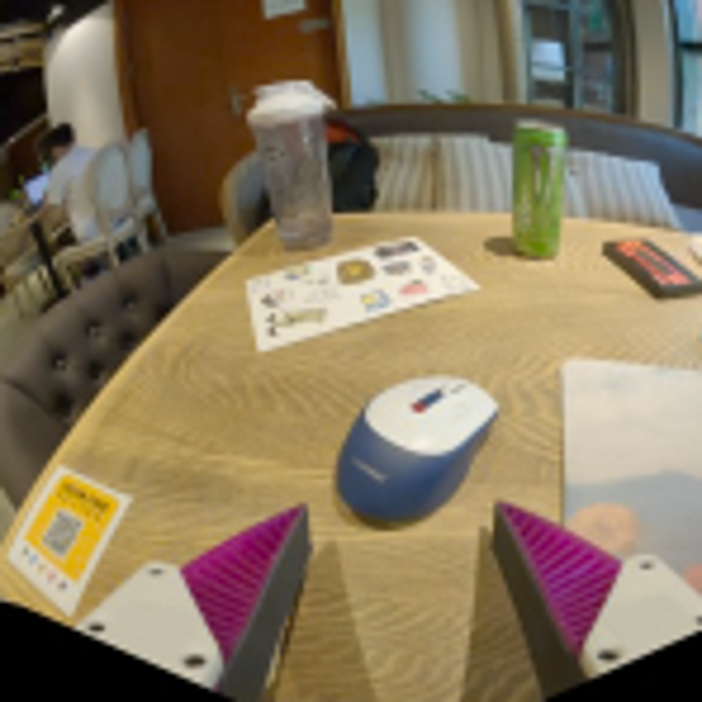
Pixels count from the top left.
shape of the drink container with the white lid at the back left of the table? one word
Cylindrical
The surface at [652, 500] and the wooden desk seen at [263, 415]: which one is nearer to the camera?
the surface at [652, 500]
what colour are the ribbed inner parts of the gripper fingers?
The ribbed parts of the gripper fingers are magenta.
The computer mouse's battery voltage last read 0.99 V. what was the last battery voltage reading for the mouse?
0.99 V
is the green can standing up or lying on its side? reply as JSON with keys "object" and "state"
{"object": "green can", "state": "upright"}
